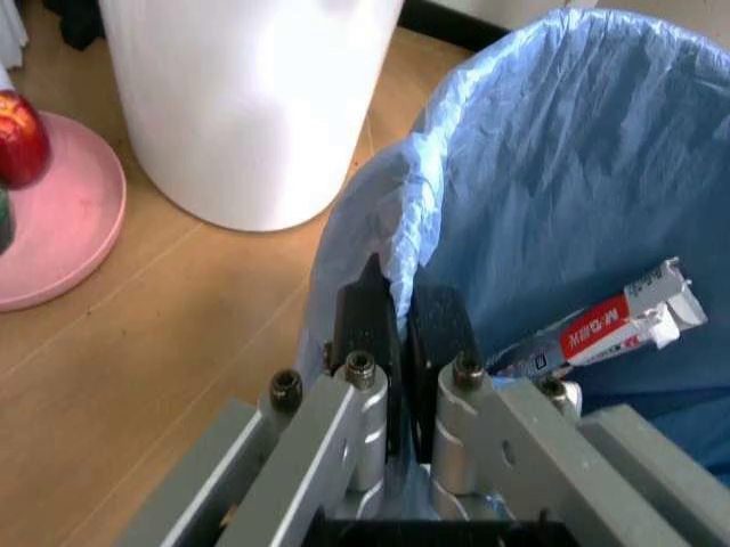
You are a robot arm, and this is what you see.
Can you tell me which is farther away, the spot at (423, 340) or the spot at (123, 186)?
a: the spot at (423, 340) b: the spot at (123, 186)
b

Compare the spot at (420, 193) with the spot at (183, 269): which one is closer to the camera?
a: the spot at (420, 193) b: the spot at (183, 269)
a

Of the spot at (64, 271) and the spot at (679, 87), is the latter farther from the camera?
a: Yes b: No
b

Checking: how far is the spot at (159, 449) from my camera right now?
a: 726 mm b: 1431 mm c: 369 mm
c

